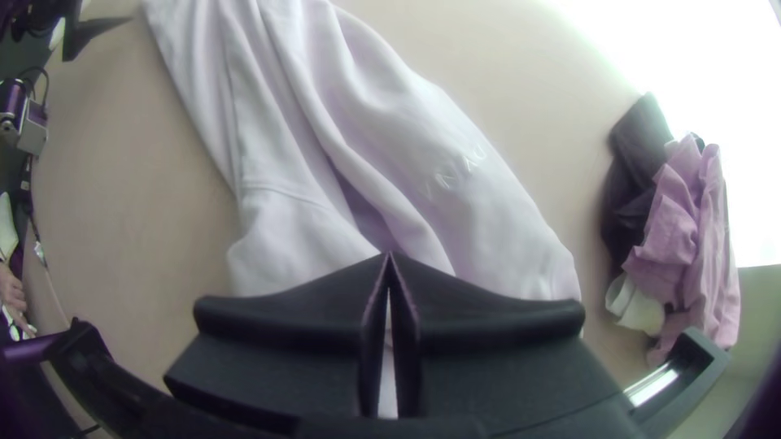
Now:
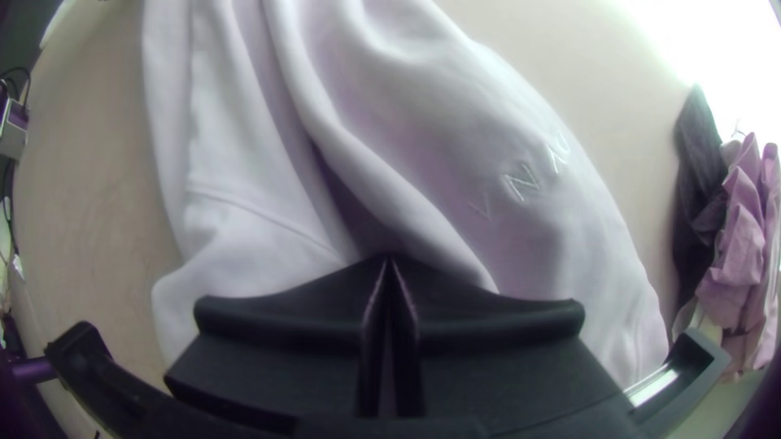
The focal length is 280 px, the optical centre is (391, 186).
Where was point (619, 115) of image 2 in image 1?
[546, 124]
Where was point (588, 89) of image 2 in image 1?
[519, 105]
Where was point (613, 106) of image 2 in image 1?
[541, 117]
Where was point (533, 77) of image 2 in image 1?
[471, 99]
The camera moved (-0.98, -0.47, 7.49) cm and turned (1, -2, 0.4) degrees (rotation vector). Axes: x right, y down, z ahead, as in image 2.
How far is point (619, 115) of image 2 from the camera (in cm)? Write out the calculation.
Match in image 1: (546, 124)
Lens distortion: too large to triangulate
Depth by eye ~ 13.9 cm
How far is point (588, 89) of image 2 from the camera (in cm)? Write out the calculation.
Match in image 1: (519, 105)
Lens distortion: too large to triangulate
Depth by eye ~ 14.0 cm
